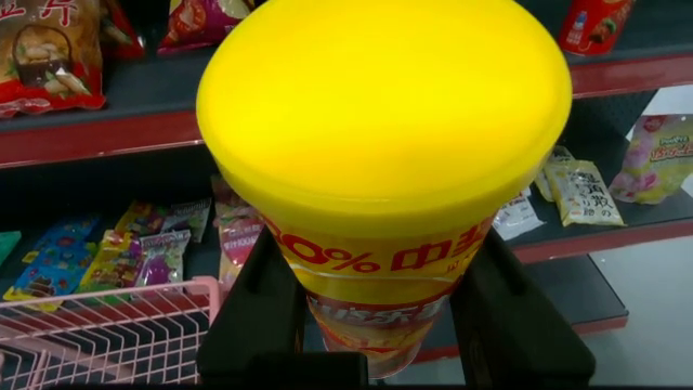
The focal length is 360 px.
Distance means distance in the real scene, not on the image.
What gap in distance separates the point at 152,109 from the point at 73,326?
1.280 ft

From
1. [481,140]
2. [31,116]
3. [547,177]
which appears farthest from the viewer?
[547,177]

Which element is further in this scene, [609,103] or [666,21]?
[609,103]

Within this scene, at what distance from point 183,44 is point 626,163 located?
917 millimetres

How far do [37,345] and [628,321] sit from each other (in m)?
1.51

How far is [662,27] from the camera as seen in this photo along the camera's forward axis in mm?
487

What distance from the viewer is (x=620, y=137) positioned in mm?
967

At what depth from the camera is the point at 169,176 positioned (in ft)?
2.77

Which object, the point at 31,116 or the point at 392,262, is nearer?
the point at 392,262

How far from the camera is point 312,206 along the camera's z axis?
51 mm

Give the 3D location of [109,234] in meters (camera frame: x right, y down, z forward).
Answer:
(-0.544, 0.072, 0.792)

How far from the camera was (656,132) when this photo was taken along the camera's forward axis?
734 millimetres

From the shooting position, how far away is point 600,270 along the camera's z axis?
1.15m

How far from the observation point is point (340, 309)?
84 millimetres

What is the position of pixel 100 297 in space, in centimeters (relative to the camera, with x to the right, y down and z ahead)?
(-34.2, 13.0, 47.9)

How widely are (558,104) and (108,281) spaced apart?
2.834 feet

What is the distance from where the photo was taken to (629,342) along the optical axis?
42.61 inches
